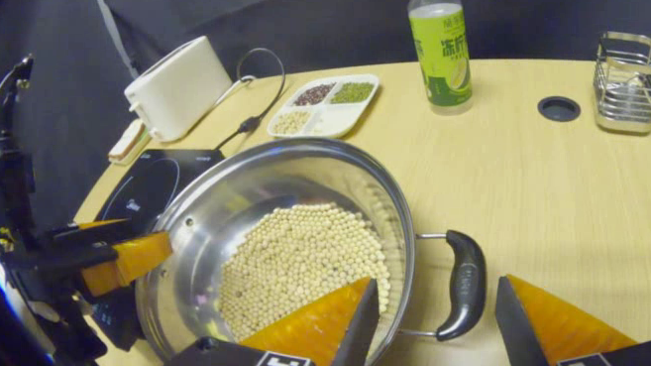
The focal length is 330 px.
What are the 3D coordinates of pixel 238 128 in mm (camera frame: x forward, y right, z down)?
(522, -153, -99)

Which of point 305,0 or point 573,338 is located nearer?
point 573,338

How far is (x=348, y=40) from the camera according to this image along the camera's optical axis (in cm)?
63.5

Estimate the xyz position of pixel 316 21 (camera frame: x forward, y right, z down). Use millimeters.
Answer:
(627, -47, -399)

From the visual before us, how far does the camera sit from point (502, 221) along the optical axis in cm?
24.5

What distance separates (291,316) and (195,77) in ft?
2.222

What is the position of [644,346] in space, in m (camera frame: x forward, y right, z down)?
(0.044, 0.084, 0.061)

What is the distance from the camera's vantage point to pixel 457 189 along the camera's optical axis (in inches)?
11.56

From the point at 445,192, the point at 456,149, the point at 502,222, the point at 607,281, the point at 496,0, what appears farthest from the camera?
the point at 496,0

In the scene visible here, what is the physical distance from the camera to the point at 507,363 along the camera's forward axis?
0.163 m

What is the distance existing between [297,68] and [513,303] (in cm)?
76.7

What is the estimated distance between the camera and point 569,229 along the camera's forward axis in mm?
207

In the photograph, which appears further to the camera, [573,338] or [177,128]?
[177,128]

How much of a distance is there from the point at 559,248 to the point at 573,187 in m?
0.077

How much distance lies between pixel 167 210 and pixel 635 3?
0.798 metres

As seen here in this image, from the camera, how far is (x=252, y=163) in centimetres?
33.3

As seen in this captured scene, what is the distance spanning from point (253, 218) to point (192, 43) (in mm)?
542

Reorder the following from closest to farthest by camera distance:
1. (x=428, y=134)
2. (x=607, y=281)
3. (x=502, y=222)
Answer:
(x=607, y=281) < (x=502, y=222) < (x=428, y=134)

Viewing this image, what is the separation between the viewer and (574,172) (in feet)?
0.785

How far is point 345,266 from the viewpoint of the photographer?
0.271 metres

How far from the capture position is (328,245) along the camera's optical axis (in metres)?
0.292

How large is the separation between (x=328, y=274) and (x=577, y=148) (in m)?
0.296

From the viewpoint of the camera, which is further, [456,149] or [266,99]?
[266,99]
